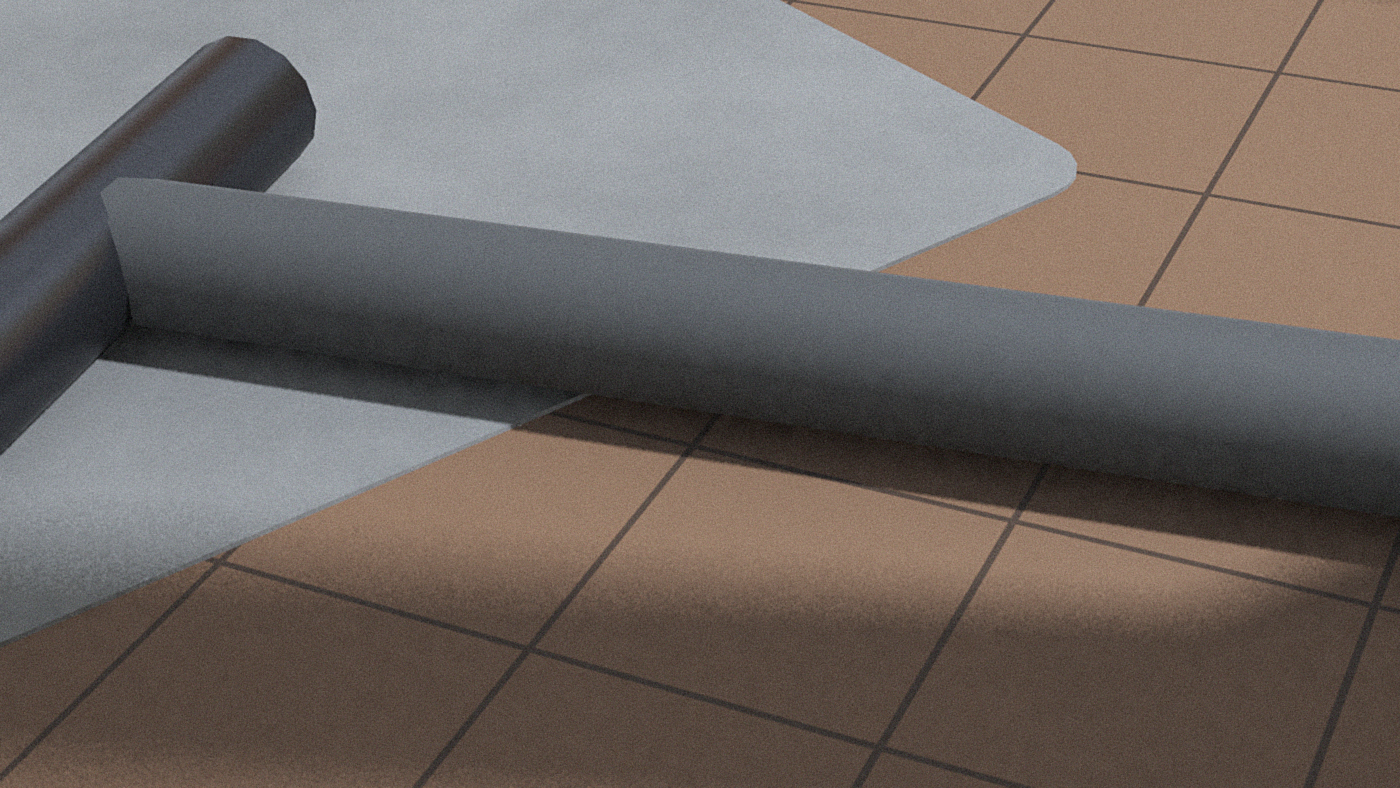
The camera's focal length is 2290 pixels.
Looking through the camera, the spot at (x=1147, y=341) is about 12.8 inches away.
Comparing the spot at (x=378, y=2) and the spot at (x=414, y=222), the more distant object is the spot at (x=378, y=2).
From the lens, the spot at (x=1103, y=455) is about 13.0 inches away.
The z-distance from the camera to the spot at (x=867, y=394) is 13.3 inches.
